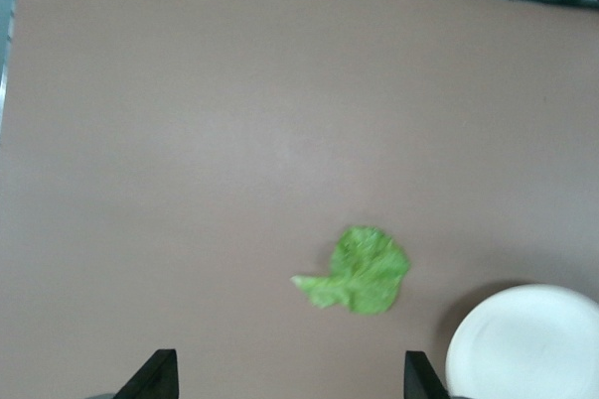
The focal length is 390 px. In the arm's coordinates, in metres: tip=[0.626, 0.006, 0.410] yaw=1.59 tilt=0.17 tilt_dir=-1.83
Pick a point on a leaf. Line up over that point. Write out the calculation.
Leaf: pixel (368, 263)
Where the gripper would land: (355, 258)
Gap right in the picture: about 0.019 m
Gap up in the picture: about -0.008 m
Picture right, in the arm's axes = (cos(yaw), sin(yaw)) = (cos(1.59), sin(1.59)) = (-0.019, 1.000)
Picture up, in the arm's axes = (-sin(yaw), cos(yaw)) = (-1.000, -0.019)
Move = gap right * picture right + gap up * picture up = 0.019 * (-0.019, 1.000) + (-0.008) * (-1.000, -0.019) = (0.008, 0.019) m
New position = tip + move = (0.626, 0.006) + (0.008, 0.019) = (0.634, 0.025) m
Length of the move = sqrt(0.008^2 + 0.019^2) = 0.021 m
Already lined up (within 0.02 m)? 0.021 >= 0.02, so no
